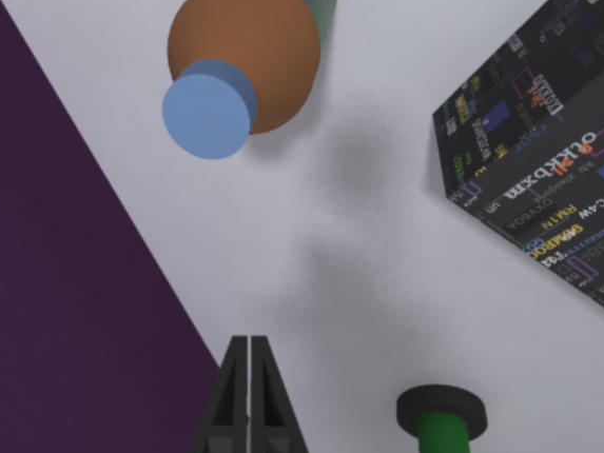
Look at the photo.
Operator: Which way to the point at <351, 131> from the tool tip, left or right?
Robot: I'd say right.
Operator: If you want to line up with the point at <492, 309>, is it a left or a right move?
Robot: Right.
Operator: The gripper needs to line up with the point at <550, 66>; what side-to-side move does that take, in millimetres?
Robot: 134 mm to the right, approximately.
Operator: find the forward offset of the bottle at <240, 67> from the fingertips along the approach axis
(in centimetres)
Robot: 8.5 cm in the pointing direction.
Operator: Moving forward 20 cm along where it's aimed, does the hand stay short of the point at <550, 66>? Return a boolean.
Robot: false
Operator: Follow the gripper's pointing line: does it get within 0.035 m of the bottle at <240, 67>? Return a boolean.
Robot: false
